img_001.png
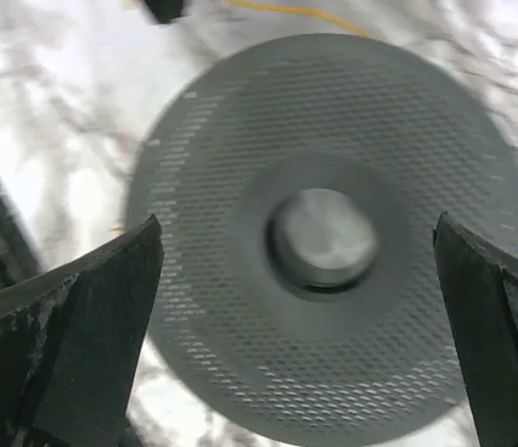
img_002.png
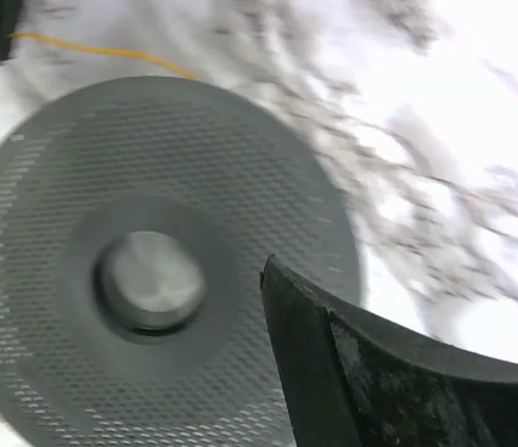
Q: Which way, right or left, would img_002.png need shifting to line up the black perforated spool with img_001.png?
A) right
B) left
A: A)
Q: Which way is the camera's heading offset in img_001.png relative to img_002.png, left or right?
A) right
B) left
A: B)
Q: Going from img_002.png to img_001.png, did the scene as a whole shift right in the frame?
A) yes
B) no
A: A)
